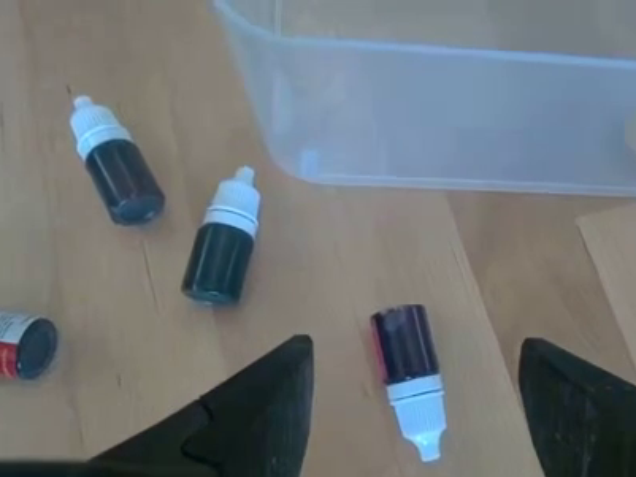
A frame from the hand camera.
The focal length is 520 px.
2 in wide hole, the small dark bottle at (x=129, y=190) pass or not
Yes.
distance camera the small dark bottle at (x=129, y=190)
~16.7 cm.
